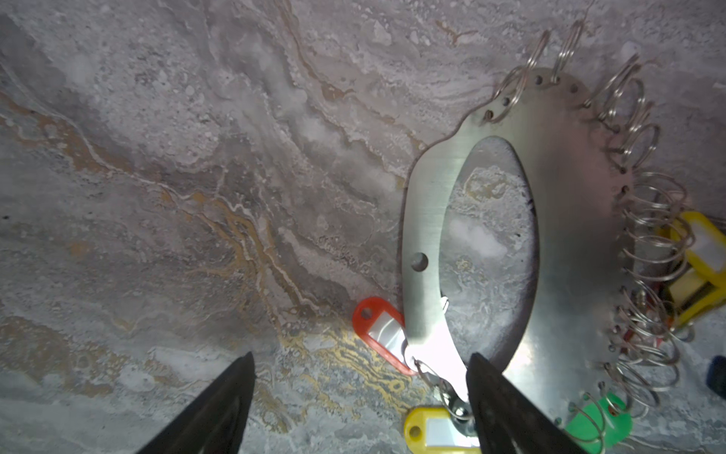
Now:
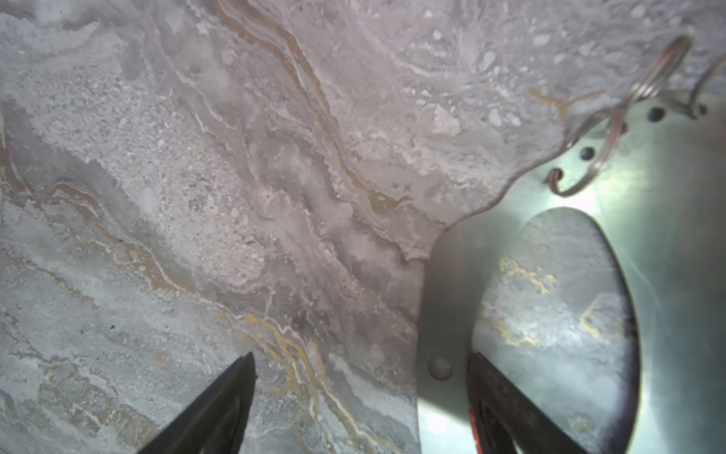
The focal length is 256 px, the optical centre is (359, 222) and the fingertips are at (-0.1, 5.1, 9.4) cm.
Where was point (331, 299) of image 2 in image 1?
[283, 175]
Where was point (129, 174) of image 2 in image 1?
[55, 37]
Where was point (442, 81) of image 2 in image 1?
[380, 4]
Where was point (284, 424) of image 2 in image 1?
[228, 305]
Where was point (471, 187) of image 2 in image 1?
[397, 86]
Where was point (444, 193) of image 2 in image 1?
[379, 89]
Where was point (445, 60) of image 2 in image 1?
out of view
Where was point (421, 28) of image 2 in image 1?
out of view
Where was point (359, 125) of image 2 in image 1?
[316, 26]
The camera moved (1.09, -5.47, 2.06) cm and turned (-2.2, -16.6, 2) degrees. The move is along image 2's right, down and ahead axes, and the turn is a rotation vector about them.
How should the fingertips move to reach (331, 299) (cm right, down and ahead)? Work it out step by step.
Same point in image 1: (283, 175)
Lens distortion: small
Corrected for the turn = (283, 175) rotated by (2.2, 16.6, -2) degrees = (357, 168)
Disparity in y = 168 - 299 = -131 px
Pixels from centre = 168 - 222 = -54 px
Depth = (focal length * move down - pixels from centre * move ahead) / disparity = (256 * (-5.47) - (-54) * 2.06) / (-131) = (-1400.32 - (-111.24)) / (-131) = -1289.08 / (-131) = 9.8 cm
Right of the camera ~ -1.1 cm
Down from the camera ~ 2.7 cm
From the fingertips = (right, down, depth) - fingertips = (-1.1, 2.7, 9.8) - (-0.1, 5.1, 9.4) = (-1.0, -2.4, 0.4) cm
Between the fingers? no
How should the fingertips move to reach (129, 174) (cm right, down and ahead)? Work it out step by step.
Same point in image 1: (55, 37)
Lens distortion: small
Corrected for the turn = (55, 37) rotated by (2.2, 16.6, -2) degrees = (182, 75)
Disparity in y = 75 - 174 = -99 px
Pixels from centre = 75 - 222 = -147 px
Depth = (focal length * move down - pixels from centre * move ahead) / disparity = (256 * (-5.47) - (-147) * 2.06) / (-99) = (-1400.32 - (-302.82)) / (-99) = -1097.5 / (-99) = 11.1 cm
Right of the camera = (x - centre x) * depth / focal length = (129 - 359) * 11.1 / 256 = -10.0 cm
Down from the camera = (y - centre y) * depth / focal length = (174 - 222) * 11.1 / 256 = -2.1 cm
From the fingertips = (right, down, depth) - fingertips = (-10.0, -2.1, 11.1) - (-0.1, 5.1, 9.4) = (-9.9, -7.2, 1.7) cm
Between the fingers? no
